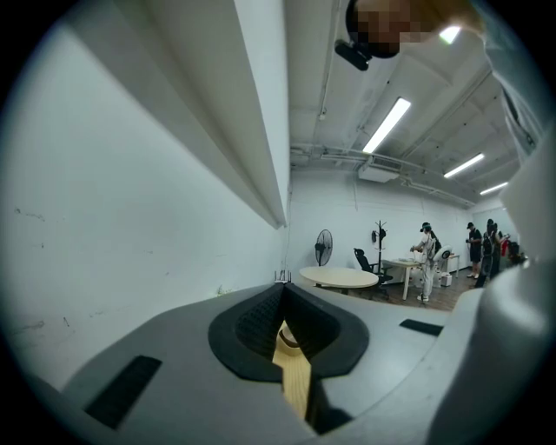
- How far away does point (x=313, y=104) sit from the point where this was shot?
Options: 0.59 meters | 1.53 meters | 0.95 meters
- 1.53 meters
- How far away does point (x=295, y=170) sit from the point where this was shot?
Options: 3.45 meters | 6.44 meters
- 3.45 meters
- How far away does point (x=341, y=189) sit from the point where this was shot?
Options: 3.26 meters | 5.28 meters
- 3.26 meters
